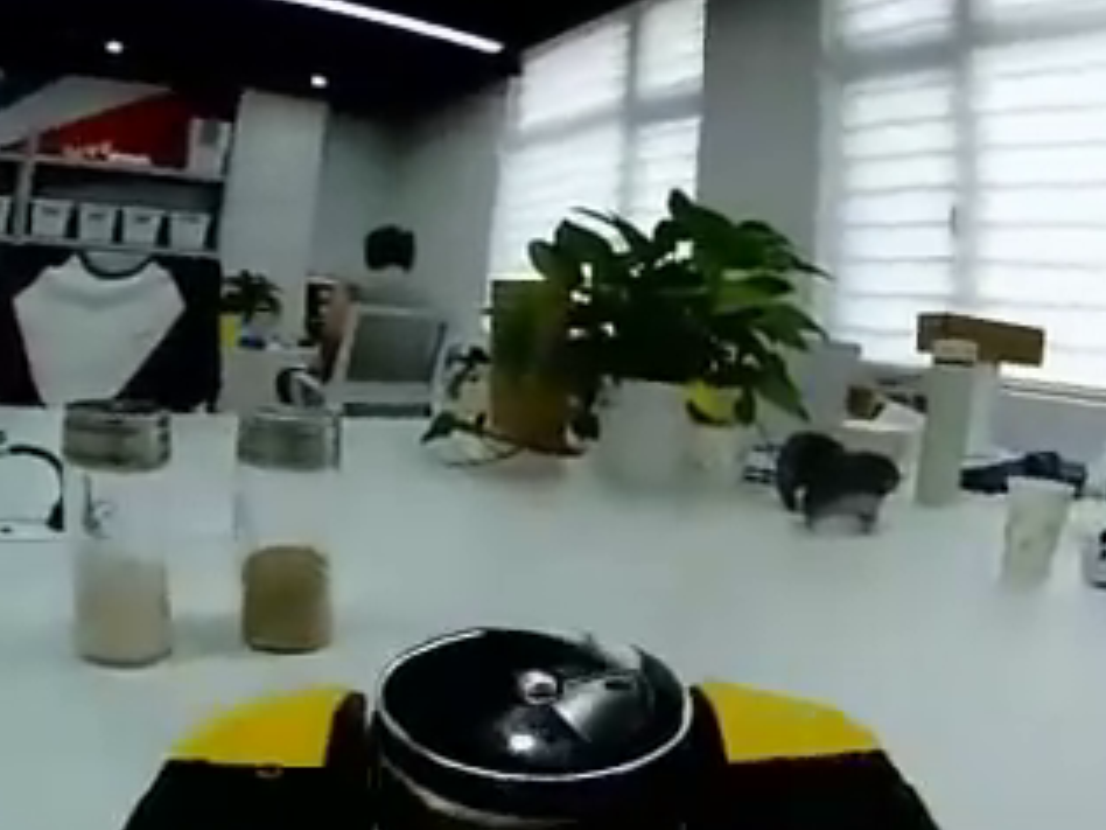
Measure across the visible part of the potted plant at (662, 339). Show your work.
Physical size ~ 28.7 cm
Edges: (569, 367), (797, 299)
Size in the image = sqrt((797 - 569)**2 + (367 - 299)**2) = 238 px
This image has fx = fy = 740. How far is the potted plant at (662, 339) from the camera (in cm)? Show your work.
Depth = focal length * physical size / size in the image = 740 * 28.7 / 238 = 89.2 cm
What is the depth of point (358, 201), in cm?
525.4
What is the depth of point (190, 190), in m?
4.552
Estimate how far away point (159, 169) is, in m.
4.365
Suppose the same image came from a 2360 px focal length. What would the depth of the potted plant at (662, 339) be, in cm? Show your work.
Depth = focal length * physical size / size in the image = 2360 * 28.7 / 238 = 284.6 cm
